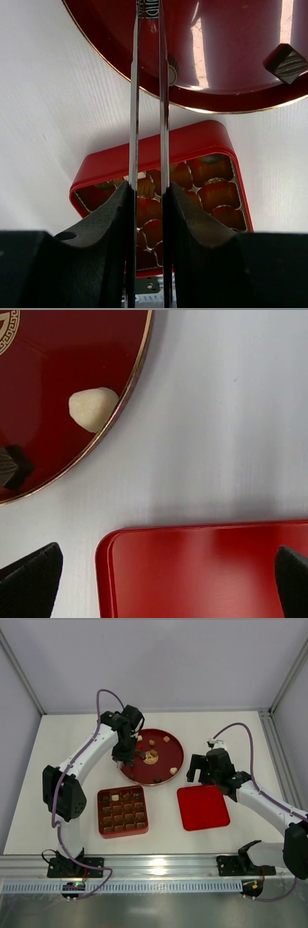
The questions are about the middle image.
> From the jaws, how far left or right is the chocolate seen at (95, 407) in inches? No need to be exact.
2 in to the left.
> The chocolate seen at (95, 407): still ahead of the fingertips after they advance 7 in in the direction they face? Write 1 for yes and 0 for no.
0
